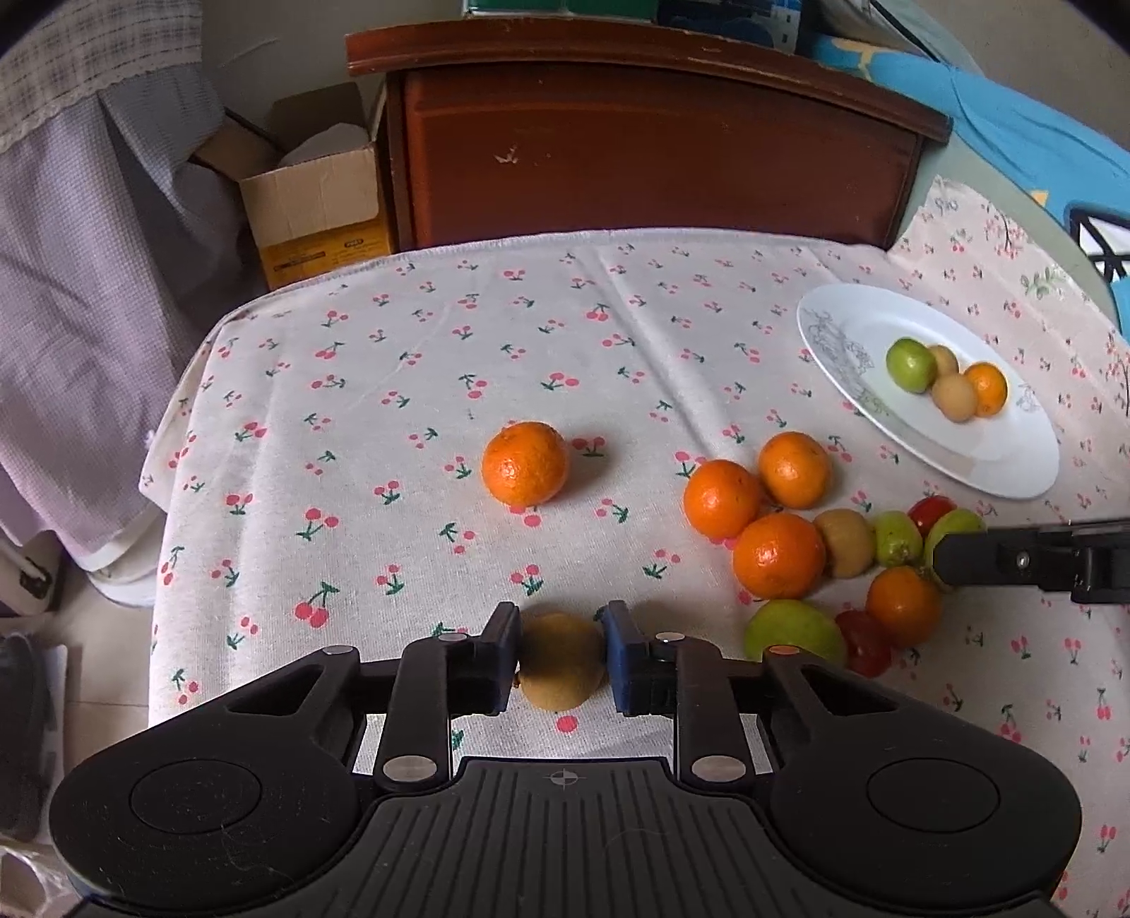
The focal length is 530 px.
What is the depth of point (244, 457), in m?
0.208
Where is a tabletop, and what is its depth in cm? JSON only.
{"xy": [424, 396], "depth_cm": 24.0}
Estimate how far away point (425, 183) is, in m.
0.291
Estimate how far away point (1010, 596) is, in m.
0.176
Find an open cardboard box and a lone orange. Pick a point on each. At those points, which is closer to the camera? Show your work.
Open cardboard box: pixel (311, 205), depth: about 37.3 cm
Lone orange: pixel (525, 463), depth: about 18.5 cm
Comparison: 18.5 < 37.3
Closer to the camera: lone orange
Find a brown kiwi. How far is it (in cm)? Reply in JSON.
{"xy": [562, 661], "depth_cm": 13.2}
